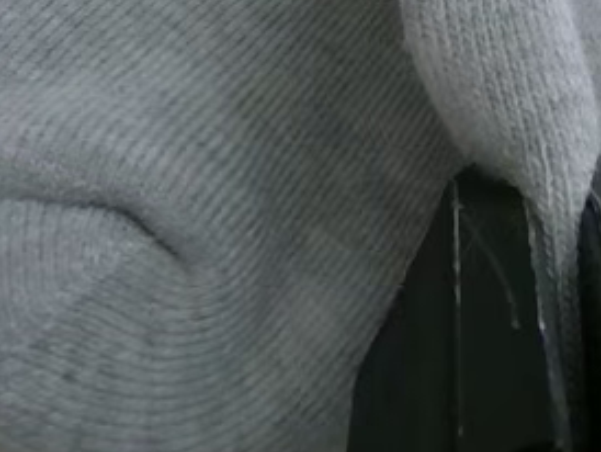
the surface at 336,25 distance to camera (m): 0.091
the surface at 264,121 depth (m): 0.090
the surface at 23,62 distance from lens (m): 0.083
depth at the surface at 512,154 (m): 0.079
